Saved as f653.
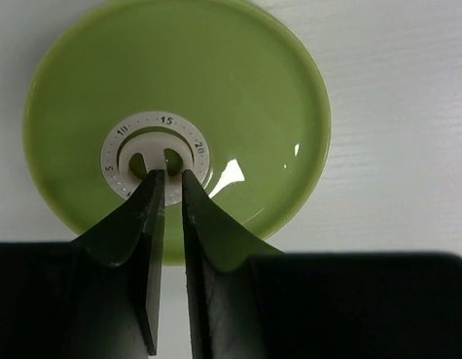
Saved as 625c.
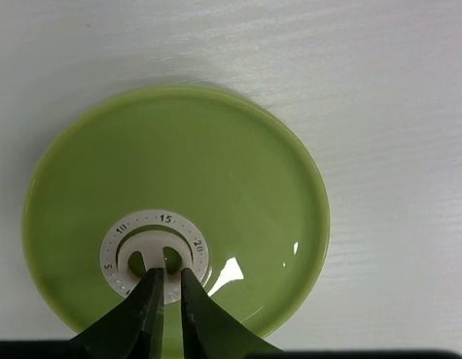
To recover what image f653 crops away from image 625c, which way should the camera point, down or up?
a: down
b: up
b
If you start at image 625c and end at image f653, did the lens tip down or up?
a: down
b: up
a
